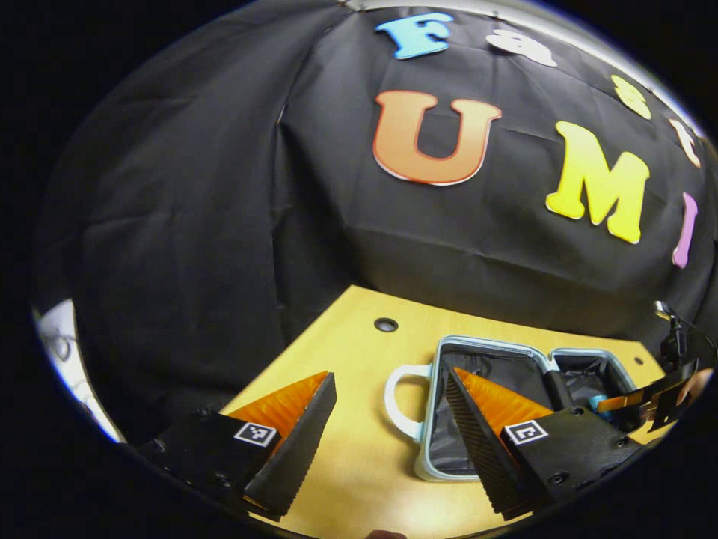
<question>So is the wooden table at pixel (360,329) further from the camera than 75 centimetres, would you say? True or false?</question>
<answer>False</answer>
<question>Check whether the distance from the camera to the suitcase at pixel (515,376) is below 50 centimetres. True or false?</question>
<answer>True</answer>
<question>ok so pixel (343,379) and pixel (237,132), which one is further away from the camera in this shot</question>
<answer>Pixel (237,132)</answer>
